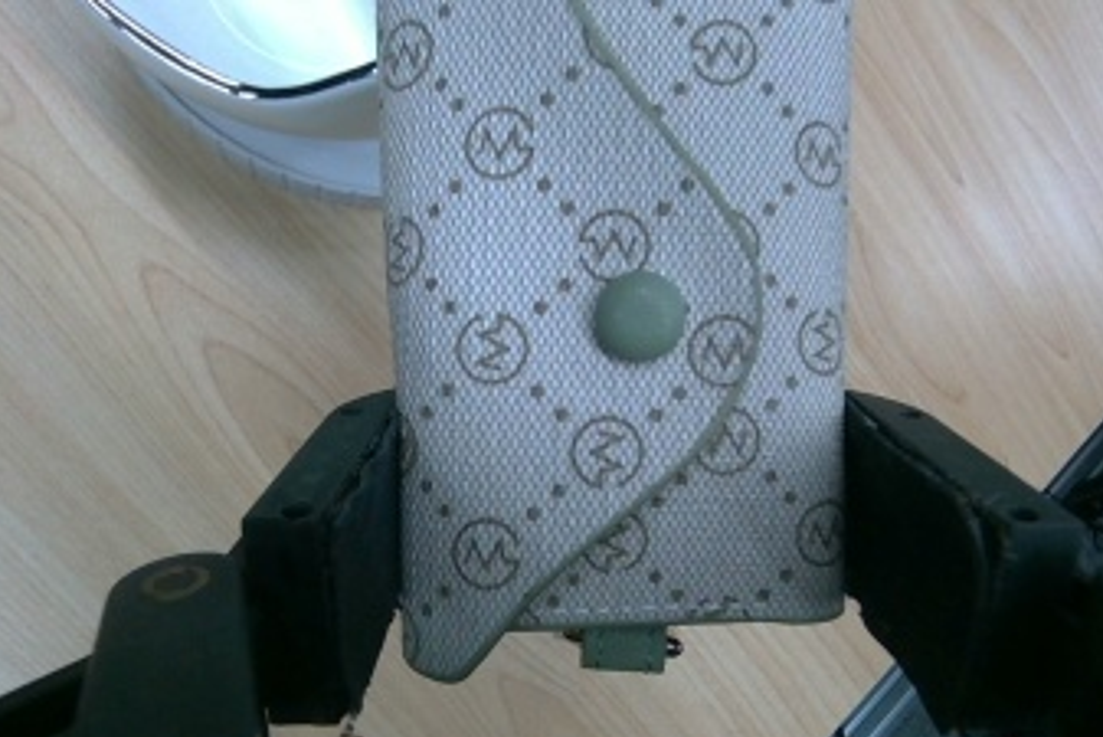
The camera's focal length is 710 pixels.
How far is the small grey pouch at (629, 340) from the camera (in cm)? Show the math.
Actual size ~ 5.4 cm
Endpoints: (397, 340), (842, 340)
Size in pixels = 842 - 397 = 445 px
Depth = focal length * actual size / size in pixels = 710 * 5.4 / 445 = 8.6 cm
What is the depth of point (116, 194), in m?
0.212
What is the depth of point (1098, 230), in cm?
33.6
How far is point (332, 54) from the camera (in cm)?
22.7
